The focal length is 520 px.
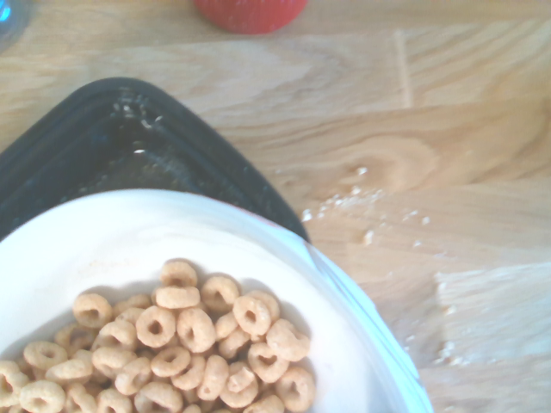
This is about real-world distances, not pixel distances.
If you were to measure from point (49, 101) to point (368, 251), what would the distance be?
19.6 cm

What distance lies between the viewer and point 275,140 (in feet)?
0.984

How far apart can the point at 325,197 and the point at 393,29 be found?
111 millimetres

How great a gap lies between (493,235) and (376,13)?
0.148 meters

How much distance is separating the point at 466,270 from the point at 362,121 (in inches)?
4.09

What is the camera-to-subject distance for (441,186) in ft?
1.001

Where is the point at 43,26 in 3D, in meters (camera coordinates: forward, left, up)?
(0.295, 0.131, 0.098)

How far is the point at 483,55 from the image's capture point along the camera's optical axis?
0.319 metres

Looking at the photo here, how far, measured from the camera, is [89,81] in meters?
0.294

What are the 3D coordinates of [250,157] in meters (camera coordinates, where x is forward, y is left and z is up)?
(0.297, 0.015, 0.025)

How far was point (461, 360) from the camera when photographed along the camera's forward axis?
0.953 feet

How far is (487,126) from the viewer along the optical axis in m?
0.312

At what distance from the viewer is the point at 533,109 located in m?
0.316

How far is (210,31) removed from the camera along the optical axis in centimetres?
30.2

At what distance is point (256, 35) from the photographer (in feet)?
1.002

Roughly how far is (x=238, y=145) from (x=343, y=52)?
0.085 m

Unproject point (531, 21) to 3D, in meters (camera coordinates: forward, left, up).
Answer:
(0.324, -0.157, 0.111)

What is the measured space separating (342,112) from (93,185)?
0.145 meters
